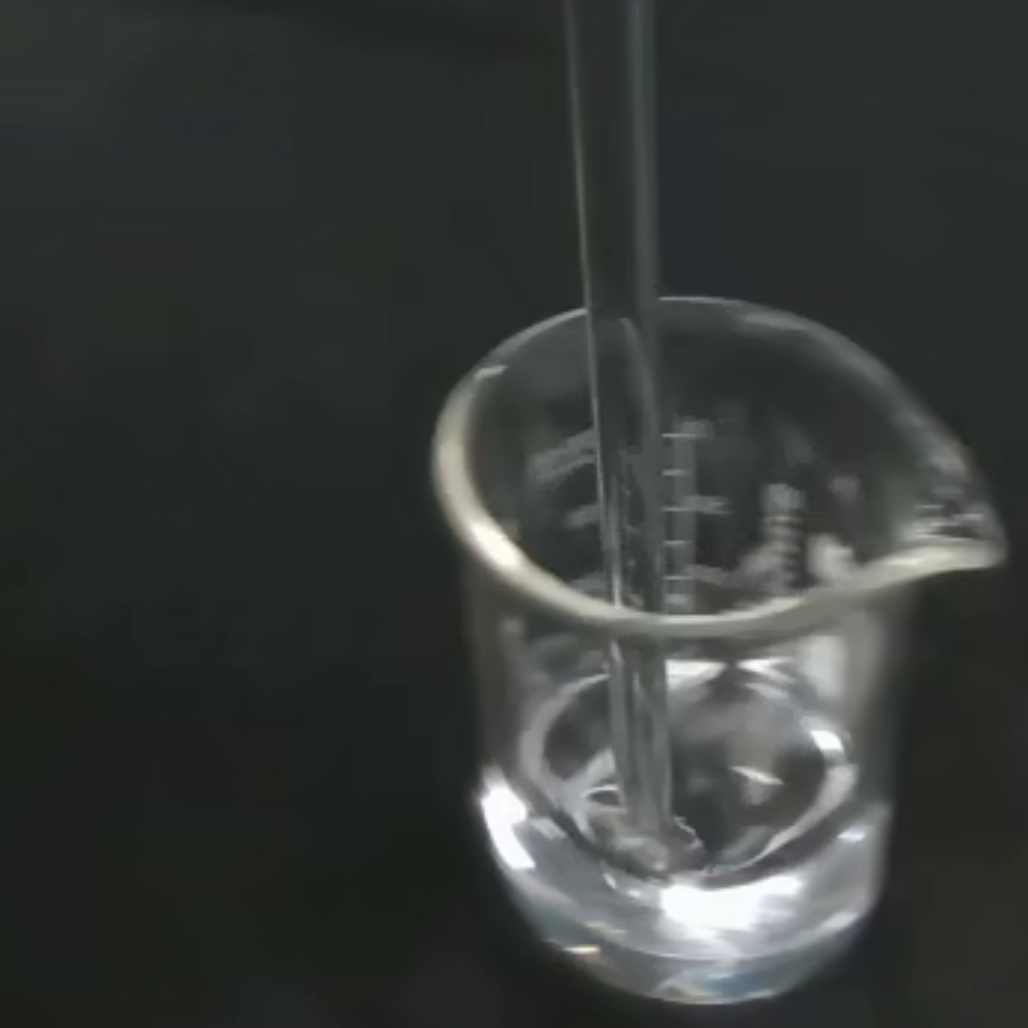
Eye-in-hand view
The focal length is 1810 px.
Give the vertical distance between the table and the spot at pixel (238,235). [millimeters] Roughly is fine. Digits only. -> 0
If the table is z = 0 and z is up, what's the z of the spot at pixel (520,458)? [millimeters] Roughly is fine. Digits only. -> 85
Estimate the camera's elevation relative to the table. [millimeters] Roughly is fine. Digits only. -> 280
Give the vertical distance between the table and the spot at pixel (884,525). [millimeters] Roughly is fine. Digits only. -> 83
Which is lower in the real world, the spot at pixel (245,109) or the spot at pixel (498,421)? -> spot at pixel (245,109)
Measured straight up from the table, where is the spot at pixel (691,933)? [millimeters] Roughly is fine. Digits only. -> 20
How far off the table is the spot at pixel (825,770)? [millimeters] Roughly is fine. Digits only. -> 35
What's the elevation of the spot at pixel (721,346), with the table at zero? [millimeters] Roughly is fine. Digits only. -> 94
